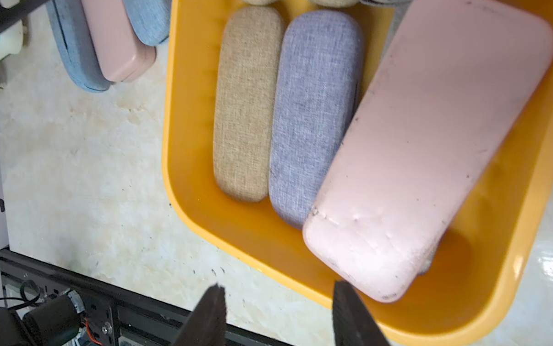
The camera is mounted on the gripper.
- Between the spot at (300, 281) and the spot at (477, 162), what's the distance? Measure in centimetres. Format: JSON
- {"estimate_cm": 12.9}
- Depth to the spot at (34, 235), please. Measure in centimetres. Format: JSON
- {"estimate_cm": 58.5}
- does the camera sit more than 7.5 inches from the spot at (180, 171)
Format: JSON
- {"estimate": true}
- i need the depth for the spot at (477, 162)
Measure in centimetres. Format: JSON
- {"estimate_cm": 15.8}
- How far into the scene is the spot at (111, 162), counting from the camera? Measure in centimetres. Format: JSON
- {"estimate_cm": 43.3}
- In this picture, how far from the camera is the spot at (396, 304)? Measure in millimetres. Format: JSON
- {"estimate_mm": 204}
